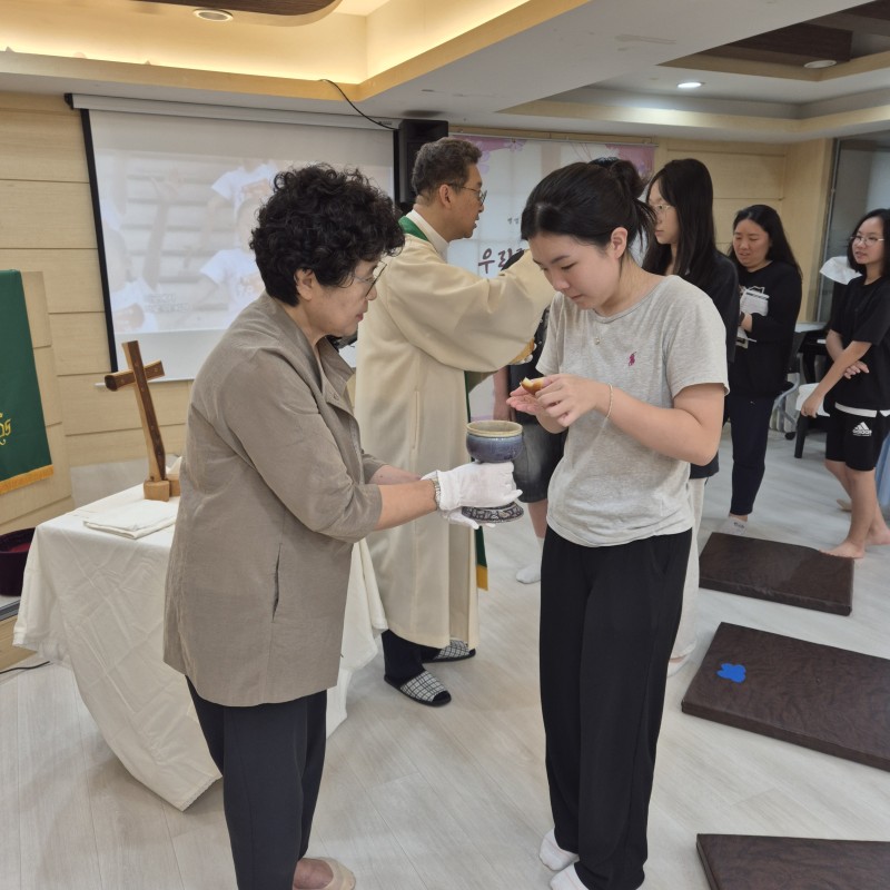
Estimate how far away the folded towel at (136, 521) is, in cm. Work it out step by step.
Edge pixels: (88, 528), (177, 504)
True size ≈ 22.7 cm
Size in pixels = √((177 - 88)² + (528 - 504)²) = 92 px
Focal length ≈ 750 px
Distance from the camera = focal length · true size / size in pixels = 750 · 22.7 / 92 = 185.1 cm
